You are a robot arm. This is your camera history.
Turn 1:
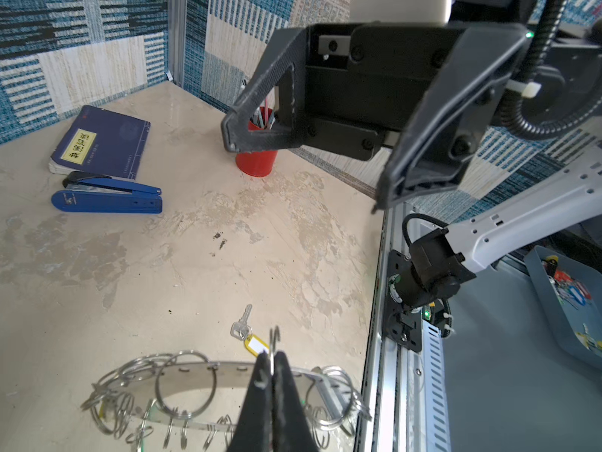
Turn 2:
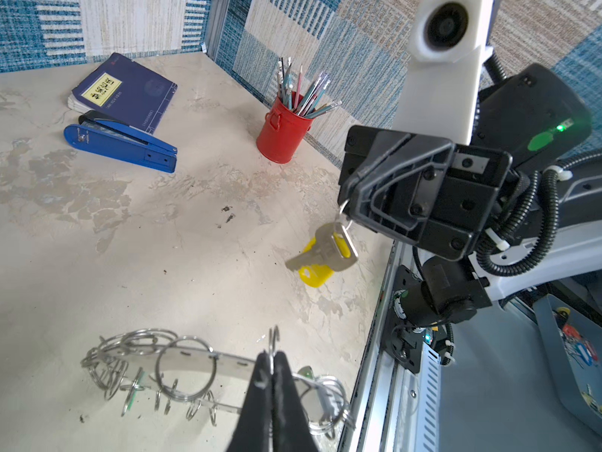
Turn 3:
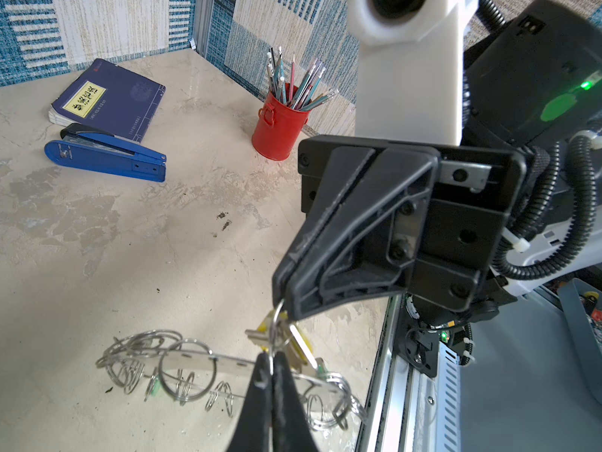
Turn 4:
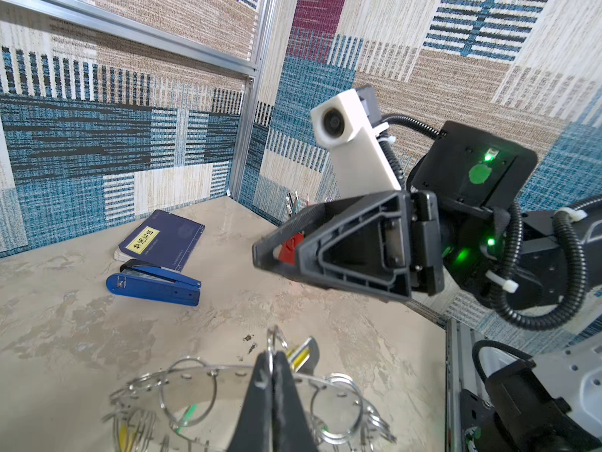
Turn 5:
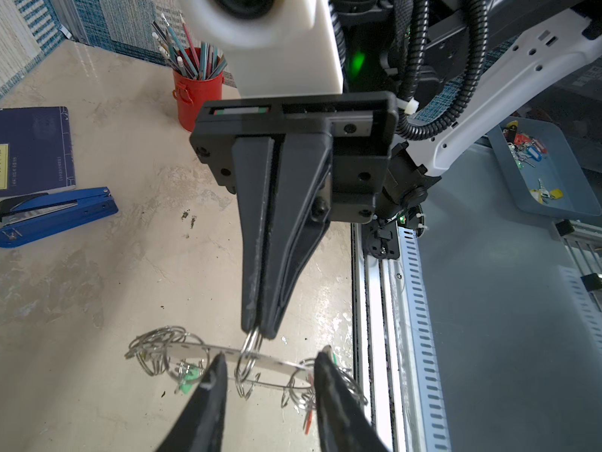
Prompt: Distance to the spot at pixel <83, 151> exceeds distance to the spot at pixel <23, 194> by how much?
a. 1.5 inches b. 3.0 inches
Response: b

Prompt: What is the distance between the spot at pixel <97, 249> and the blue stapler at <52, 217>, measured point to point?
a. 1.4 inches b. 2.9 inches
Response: b

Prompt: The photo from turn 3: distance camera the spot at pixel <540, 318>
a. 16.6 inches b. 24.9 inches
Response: b

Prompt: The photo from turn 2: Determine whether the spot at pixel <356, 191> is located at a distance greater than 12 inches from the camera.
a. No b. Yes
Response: a

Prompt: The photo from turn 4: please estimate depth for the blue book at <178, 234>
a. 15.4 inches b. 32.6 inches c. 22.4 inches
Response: c

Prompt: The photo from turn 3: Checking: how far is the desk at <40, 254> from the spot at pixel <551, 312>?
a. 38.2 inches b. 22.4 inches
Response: a

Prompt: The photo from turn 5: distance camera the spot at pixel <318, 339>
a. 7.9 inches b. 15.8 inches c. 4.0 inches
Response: b

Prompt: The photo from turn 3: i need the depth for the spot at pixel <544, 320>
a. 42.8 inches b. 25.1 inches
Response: b

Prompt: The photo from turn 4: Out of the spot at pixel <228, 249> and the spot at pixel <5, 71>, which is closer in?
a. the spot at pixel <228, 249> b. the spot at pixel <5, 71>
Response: b

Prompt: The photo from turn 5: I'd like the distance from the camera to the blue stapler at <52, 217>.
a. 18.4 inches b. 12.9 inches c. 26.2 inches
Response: b

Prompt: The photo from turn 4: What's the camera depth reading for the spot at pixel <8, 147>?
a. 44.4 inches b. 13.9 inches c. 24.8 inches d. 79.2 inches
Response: b

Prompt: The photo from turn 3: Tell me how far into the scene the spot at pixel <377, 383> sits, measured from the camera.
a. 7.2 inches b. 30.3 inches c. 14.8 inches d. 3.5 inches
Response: c

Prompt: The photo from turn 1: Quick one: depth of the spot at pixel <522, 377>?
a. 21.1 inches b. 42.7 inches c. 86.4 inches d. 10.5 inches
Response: a

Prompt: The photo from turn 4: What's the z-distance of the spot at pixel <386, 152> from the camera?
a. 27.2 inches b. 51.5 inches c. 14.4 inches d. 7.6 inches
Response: d

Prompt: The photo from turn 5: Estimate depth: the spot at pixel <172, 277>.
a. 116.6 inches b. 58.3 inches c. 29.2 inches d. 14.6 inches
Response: d

